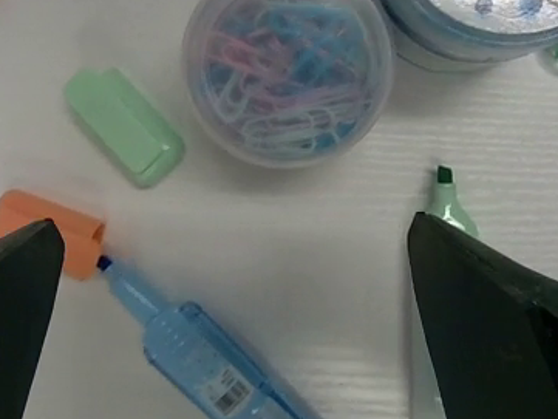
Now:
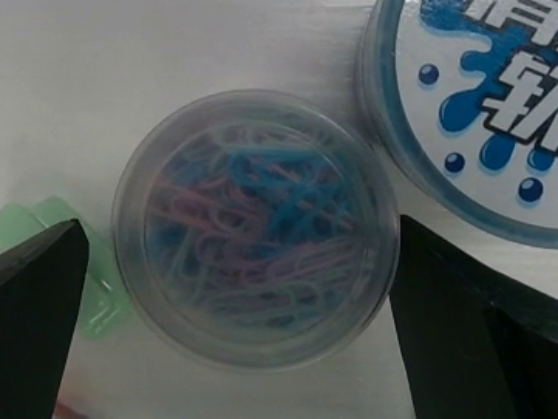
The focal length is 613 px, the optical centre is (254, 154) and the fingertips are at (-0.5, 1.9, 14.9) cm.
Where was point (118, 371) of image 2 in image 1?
[160, 216]
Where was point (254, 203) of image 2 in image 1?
[285, 50]
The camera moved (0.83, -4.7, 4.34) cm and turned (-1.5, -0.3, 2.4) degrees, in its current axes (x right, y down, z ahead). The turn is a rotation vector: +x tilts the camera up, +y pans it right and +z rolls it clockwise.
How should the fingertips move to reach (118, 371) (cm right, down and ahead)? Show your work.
Match in image 1: (160, 216)
Lens distortion: small
Corrected for the turn = (160, 216) rotated by (1.5, 0.3, -2.4) degrees = (166, 204)
Parallax in y = 204 - 371 = -167 px
Pixels from centre = 204 - 154 = 50 px
Depth = (focal length * move down - pixels from centre * move ahead) / parallax = (613 * (-4.7) - 50 * 4.34) / (-167) = (-2881.1 - 217) / (-167) = -3098.1 / (-167) = 18.6 cm
Right of the camera = (x - centre x) * depth / focal length = (118 - 254) * 18.6 / 613 = -4.1 cm
Down from the camera = (y - centre y) * depth / focal length = (371 - 154) * 18.6 / 613 = 6.6 cm
From the fingertips = (right, down, depth) - fingertips = (-4.1, 6.6, 18.6) - (-0.5, 1.9, 14.9) = (-3.6, 4.7, 3.7) cm
Between the fingers? no
